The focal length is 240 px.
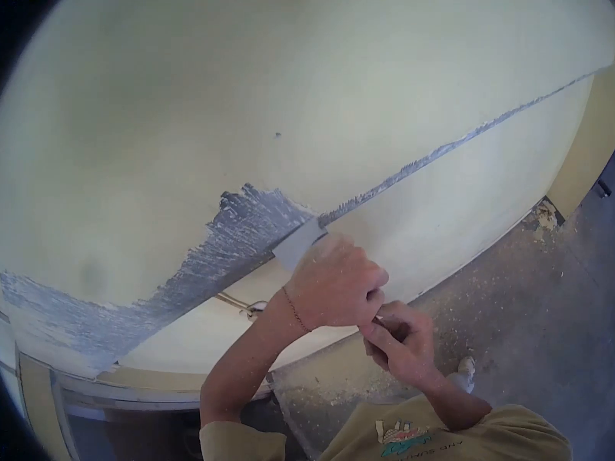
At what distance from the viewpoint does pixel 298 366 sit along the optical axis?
1392 millimetres

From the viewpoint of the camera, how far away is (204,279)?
0.27 meters

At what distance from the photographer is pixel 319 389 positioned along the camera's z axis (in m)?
1.31

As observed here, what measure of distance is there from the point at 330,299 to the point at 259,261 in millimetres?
110

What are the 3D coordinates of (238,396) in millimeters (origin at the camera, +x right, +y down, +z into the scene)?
(-98, 214, 244)

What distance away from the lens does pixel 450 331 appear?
1099mm

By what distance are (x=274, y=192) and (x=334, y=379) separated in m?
1.46

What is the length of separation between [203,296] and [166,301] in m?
0.06

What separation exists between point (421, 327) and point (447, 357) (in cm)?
124.3

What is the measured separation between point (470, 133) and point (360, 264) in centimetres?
22.4

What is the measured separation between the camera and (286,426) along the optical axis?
127.7cm

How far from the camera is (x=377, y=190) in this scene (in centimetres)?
25.9

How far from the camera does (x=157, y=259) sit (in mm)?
225

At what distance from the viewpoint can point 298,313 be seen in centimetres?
21.6

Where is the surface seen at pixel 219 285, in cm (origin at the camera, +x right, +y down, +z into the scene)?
(-11.8, 7.1, 29.2)

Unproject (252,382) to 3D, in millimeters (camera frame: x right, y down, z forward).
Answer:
(-75, 188, 245)

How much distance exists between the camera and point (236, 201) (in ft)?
0.67
